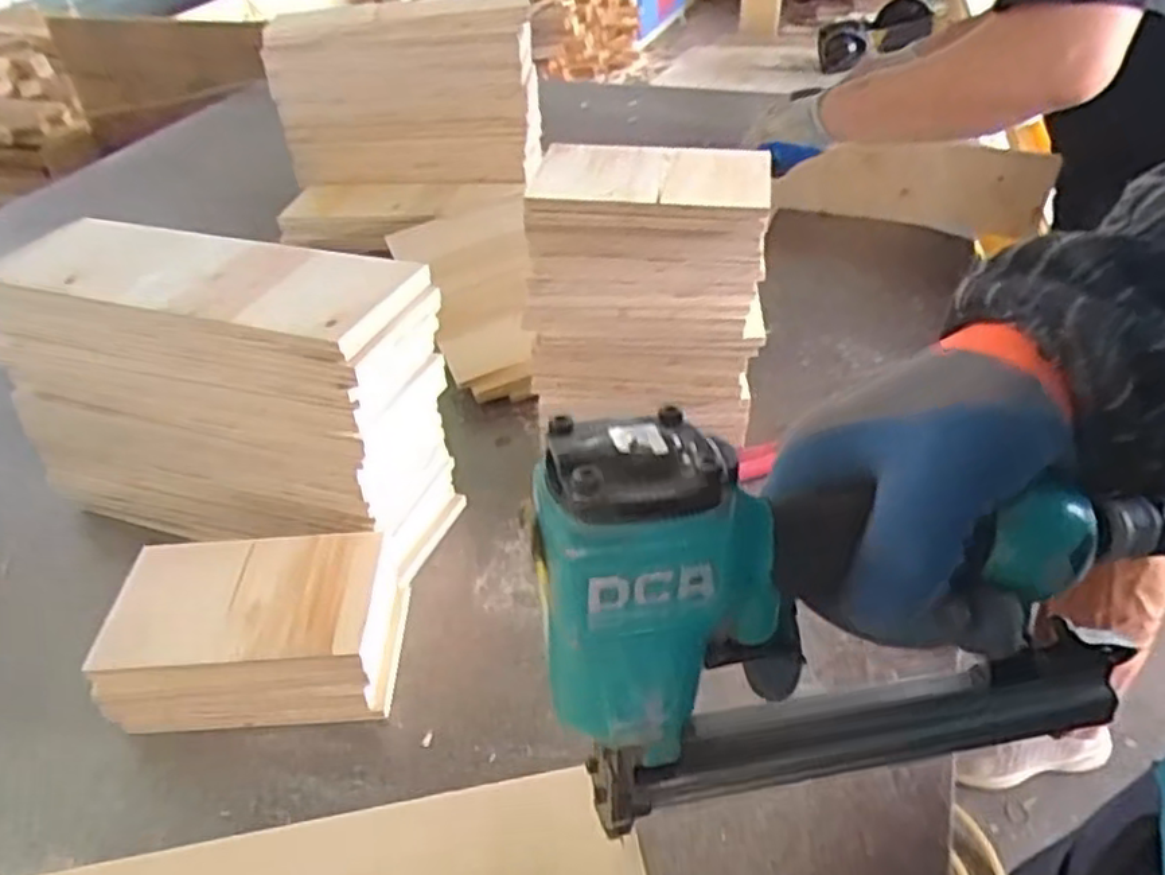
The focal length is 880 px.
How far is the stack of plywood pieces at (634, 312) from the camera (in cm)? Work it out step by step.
Edges: (733, 150), (735, 445)
True span ≈ 25.6 cm
Span in pixels = sqrt((735 - 733)^2 + (445 - 150)^2) = 295 px
Distance from the camera = focal length * true span / span in pixels = 880 * 25.6 / 295 = 76.4 cm
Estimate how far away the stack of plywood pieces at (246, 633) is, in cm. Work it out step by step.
Edges: (91, 645), (405, 627)
True span ≈ 23.0 cm
Span in pixels = sqrt((405 - 91)^2 + (645 - 627)^2) = 315 px
Distance from the camera = focal length * true span / span in pixels = 880 * 23.0 / 315 = 64.3 cm
